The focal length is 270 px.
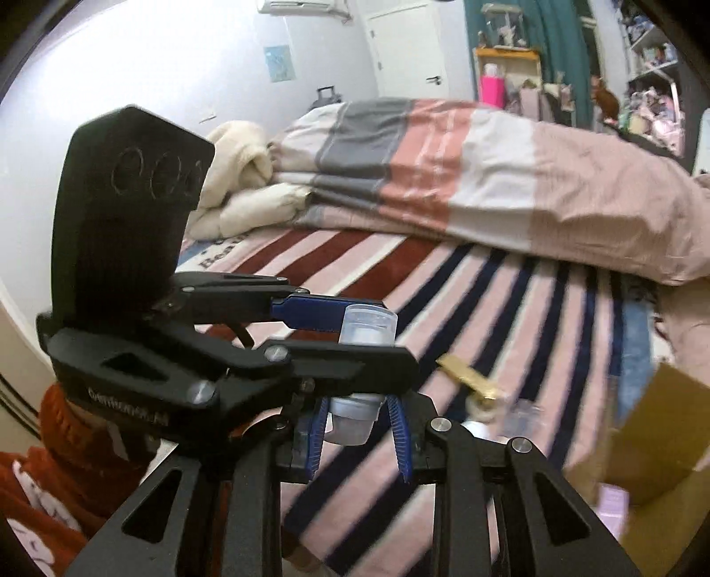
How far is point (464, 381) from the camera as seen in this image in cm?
28.7

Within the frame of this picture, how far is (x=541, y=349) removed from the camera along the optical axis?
12.29 inches

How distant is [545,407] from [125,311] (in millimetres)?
389

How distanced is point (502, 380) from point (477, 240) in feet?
0.963

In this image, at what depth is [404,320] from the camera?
40.0 centimetres

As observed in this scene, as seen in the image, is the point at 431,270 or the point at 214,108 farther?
the point at 214,108

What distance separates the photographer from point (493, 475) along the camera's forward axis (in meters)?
0.061

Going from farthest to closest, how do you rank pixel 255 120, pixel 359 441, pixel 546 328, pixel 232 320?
pixel 255 120
pixel 546 328
pixel 232 320
pixel 359 441

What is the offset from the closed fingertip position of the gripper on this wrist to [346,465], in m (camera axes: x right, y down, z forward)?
(-0.008, 0.138, 0.128)

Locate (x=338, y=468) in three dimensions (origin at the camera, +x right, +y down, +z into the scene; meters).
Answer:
(-0.016, 0.178, 0.255)

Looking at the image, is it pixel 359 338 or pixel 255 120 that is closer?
pixel 359 338

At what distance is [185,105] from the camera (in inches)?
55.38

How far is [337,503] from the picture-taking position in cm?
22.6

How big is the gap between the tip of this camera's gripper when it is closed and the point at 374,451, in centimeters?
18.6

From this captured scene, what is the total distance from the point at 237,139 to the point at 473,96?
2.719m

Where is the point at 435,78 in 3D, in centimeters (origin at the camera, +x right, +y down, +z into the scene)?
(90.6, -247.5, 215.5)

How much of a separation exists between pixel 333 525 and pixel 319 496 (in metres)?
0.037

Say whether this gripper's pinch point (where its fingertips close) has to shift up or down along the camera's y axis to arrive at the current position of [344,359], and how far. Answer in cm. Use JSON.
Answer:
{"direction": "up", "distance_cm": 1.8}

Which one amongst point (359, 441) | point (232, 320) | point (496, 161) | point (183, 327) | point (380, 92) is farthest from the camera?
point (380, 92)

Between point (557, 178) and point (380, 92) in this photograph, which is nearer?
point (557, 178)

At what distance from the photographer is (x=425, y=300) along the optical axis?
426mm

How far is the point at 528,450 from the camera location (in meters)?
0.060

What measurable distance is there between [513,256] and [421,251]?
0.629 ft

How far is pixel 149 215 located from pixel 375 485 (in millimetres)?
291

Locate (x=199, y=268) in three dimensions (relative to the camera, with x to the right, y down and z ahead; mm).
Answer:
(-407, -90, 637)

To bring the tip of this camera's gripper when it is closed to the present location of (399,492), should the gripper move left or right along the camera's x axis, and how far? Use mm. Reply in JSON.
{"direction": "right", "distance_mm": 46}

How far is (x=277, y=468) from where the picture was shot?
0.207 feet
